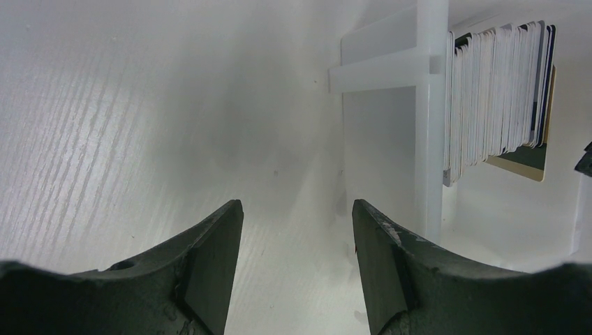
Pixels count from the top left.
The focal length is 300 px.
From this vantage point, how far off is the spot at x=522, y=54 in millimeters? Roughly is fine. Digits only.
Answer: 129
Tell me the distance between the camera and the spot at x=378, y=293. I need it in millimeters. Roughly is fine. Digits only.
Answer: 102
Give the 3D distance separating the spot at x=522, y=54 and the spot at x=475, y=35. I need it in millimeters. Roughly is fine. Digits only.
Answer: 29
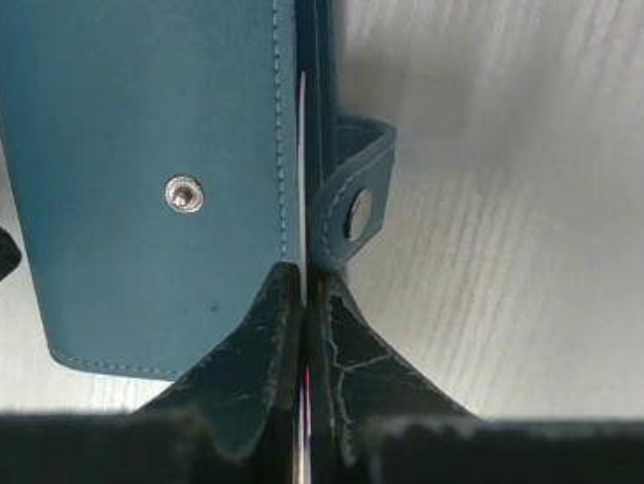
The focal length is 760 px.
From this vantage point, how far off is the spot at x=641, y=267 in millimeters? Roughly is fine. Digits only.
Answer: 173
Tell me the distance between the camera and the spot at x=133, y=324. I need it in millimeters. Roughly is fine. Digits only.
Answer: 186
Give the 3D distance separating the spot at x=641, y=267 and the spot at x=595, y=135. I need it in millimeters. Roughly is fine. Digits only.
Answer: 34
